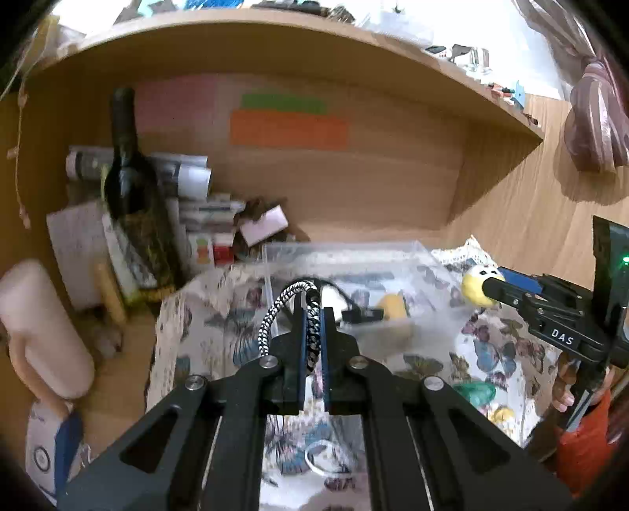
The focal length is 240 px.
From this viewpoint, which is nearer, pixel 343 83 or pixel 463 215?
pixel 343 83

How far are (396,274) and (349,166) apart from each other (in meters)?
0.22

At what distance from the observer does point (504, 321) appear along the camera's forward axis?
32.4 cm

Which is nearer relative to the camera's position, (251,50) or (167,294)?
(251,50)

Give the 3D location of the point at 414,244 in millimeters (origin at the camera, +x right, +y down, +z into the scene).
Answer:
(171, -16, 385)

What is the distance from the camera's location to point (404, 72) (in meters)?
0.22

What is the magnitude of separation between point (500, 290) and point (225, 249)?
1.106 feet

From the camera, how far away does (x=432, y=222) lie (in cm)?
55.9

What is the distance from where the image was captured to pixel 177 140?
0.32 m

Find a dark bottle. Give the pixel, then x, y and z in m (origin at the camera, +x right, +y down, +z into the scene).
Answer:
(125,157), at (-0.189, -0.097, 0.173)

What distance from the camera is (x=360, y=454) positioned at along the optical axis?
0.16m

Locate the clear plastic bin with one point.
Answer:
(346, 251)

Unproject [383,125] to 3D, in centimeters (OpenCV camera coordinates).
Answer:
(13.3, -24.8, 40.5)

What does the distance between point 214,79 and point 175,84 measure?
0.217 ft

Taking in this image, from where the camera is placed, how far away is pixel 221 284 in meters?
0.30

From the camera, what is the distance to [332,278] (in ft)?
1.30

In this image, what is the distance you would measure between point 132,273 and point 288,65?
0.34 m

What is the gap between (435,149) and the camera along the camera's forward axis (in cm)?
45.7

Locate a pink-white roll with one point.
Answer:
[43,326]

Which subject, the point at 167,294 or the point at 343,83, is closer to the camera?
the point at 167,294
